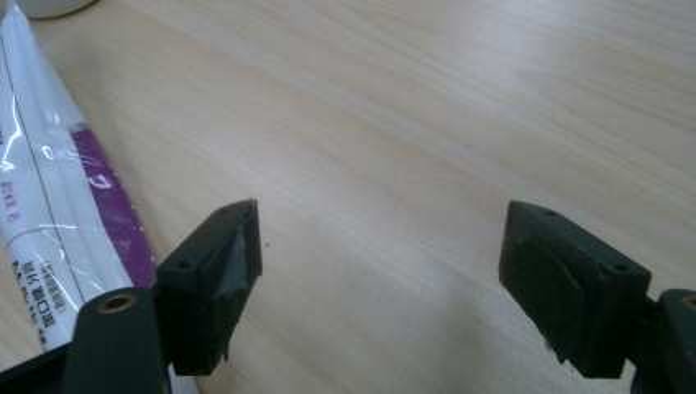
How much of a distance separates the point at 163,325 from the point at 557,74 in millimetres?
189

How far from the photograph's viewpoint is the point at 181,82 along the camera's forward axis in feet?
0.579

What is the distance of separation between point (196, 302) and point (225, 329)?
0.042 feet

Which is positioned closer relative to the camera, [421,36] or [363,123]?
[363,123]

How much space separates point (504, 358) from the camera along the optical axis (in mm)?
114

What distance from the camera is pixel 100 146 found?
148 mm

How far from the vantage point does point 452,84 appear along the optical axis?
0.553ft

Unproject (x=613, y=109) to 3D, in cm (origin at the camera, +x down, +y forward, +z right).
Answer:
(-4.0, 15.8, 11.9)

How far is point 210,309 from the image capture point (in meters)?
0.066

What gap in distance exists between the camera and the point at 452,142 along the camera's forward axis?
153 mm

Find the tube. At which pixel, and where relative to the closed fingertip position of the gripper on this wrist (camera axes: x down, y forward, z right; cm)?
(58, 204), offset (-0.6, 0.6, -10.6)

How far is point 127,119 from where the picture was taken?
0.167 metres

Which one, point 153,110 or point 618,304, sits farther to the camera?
point 153,110

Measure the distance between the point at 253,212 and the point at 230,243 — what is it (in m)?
0.016

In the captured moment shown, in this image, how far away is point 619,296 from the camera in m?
0.064

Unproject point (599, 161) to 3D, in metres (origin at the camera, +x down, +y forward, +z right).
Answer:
(-0.015, 0.146, 0.104)

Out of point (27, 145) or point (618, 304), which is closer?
point (618, 304)

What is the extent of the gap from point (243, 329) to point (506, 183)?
4.49 inches
